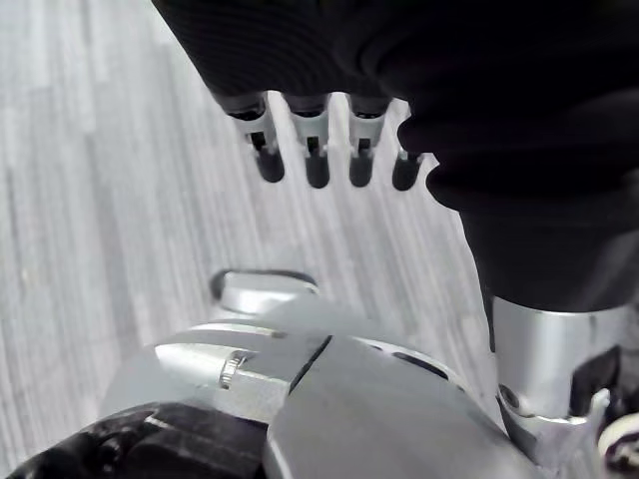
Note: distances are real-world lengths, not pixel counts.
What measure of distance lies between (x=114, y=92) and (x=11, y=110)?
0.167m

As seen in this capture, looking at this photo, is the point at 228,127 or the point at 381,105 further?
the point at 228,127

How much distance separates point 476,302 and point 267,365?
69.6cm

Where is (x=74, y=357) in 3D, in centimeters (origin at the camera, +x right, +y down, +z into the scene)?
(-41.1, 17.6, 49.0)

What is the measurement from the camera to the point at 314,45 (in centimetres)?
6.6

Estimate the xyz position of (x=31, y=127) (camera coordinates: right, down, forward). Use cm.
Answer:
(-51.5, -21.2, 52.0)

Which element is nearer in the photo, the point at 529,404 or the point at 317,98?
the point at 529,404

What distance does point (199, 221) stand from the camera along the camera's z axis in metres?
0.565

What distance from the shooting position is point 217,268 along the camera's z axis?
0.562 metres

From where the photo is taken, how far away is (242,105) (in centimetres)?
11.0

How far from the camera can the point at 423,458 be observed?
7.8 cm

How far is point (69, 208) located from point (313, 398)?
62.5 cm

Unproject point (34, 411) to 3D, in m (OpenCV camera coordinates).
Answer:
(-0.460, 0.255, 0.468)

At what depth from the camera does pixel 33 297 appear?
486 millimetres

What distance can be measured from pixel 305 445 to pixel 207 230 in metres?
0.548

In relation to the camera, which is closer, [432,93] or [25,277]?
[432,93]

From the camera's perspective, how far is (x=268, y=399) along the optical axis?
9.4 centimetres

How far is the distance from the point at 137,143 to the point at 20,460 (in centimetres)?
54.9

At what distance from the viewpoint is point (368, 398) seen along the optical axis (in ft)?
0.283

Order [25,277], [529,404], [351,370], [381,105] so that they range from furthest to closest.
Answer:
[25,277] → [381,105] → [351,370] → [529,404]

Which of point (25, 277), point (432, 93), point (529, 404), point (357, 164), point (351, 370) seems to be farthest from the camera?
point (25, 277)

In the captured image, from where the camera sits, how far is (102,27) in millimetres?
570

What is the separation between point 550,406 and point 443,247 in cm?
65.2
